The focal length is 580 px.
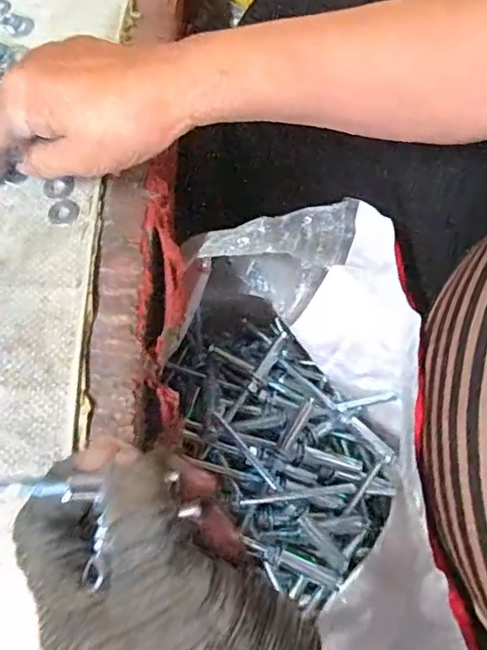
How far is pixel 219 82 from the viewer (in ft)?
0.935

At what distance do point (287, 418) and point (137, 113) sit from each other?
0.961 ft

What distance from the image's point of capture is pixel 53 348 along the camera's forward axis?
13.11 inches

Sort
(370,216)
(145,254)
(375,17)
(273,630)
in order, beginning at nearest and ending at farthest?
1. (273,630)
2. (375,17)
3. (145,254)
4. (370,216)

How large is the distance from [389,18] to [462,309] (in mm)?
179

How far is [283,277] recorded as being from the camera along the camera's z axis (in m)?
0.455

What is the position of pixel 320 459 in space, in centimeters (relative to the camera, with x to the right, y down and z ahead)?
(6.0, 10.2, 47.2)

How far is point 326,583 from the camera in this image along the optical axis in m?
0.438

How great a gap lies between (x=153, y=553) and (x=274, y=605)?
56 mm

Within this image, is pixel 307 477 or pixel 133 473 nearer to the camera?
pixel 133 473

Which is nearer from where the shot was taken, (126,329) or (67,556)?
(67,556)

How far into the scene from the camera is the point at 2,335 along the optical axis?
334 mm

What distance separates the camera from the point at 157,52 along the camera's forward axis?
0.949 ft

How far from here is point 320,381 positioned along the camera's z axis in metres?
0.498

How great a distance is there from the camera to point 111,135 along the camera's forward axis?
28.8 centimetres

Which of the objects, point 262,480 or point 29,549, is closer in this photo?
point 29,549

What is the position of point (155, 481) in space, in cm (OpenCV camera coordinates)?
(-3.5, 6.1, 24.4)

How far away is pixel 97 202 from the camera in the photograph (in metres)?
0.351

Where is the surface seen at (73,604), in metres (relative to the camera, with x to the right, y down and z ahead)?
(-0.063, 0.101, 0.230)

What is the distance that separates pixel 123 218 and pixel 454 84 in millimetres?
206

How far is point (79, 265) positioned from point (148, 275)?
41 millimetres

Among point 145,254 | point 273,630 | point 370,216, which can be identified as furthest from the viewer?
point 370,216

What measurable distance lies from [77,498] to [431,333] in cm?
22.6
